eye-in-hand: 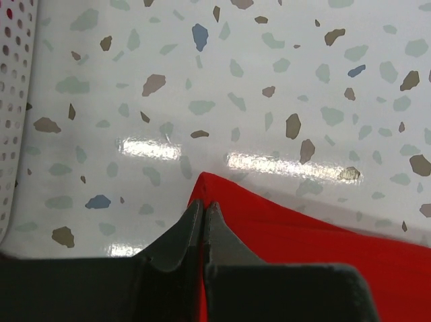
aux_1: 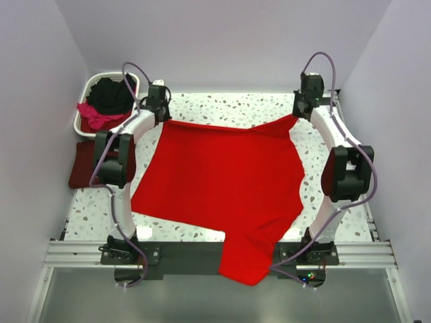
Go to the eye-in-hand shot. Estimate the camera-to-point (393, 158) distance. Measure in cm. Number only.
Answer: 21.4
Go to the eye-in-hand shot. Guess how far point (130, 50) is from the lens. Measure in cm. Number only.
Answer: 20.5
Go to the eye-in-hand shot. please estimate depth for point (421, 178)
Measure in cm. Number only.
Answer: 21.5
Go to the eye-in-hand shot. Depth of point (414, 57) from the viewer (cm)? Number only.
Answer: 21.4
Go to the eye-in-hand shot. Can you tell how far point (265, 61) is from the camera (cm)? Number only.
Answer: 20.9
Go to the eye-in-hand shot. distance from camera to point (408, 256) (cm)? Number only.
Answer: 21.0
